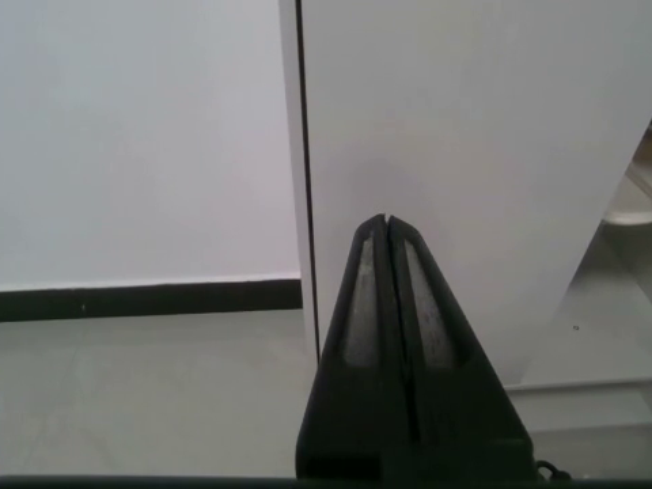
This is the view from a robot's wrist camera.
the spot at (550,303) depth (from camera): 42 centimetres
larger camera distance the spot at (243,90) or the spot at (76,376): The spot at (76,376)
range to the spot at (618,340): 58 centimetres
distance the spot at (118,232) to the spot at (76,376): 24 centimetres
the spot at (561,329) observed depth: 59 centimetres
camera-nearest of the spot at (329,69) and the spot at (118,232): The spot at (329,69)
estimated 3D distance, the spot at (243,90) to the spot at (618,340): 59 centimetres
